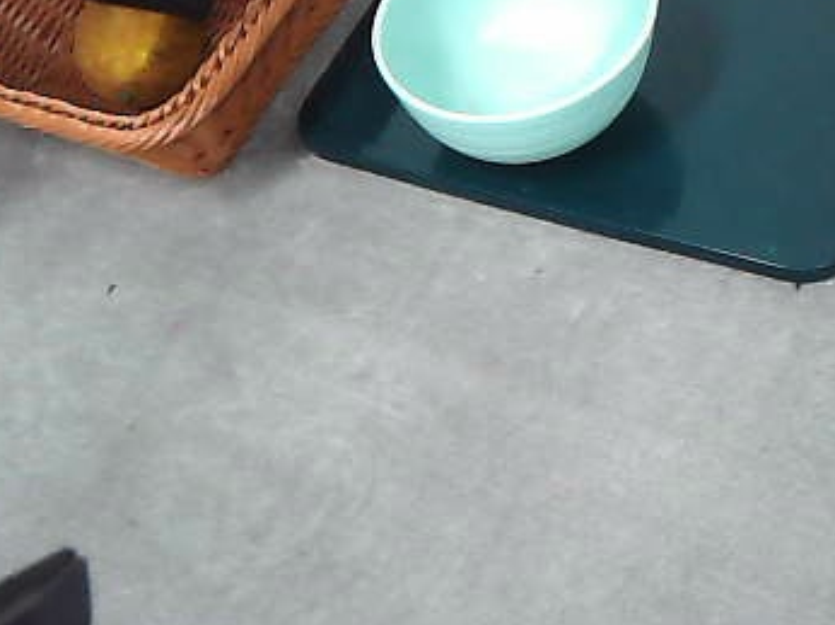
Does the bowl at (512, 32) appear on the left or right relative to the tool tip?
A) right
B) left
A
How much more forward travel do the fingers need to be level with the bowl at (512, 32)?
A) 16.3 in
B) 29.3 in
A
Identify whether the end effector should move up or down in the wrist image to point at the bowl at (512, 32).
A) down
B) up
B
